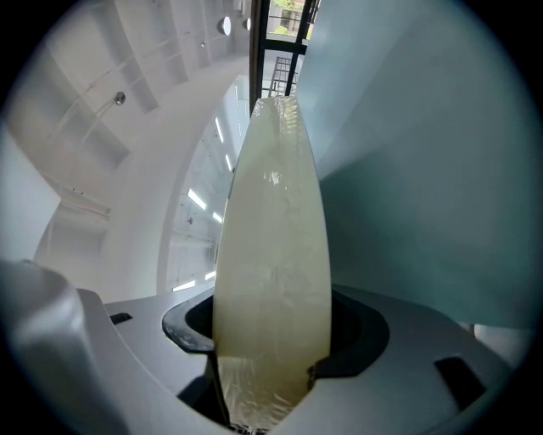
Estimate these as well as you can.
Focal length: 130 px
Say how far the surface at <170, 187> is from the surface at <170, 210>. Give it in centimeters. 29.2
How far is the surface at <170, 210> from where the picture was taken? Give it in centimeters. 138.0
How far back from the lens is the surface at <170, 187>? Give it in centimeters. 134.0
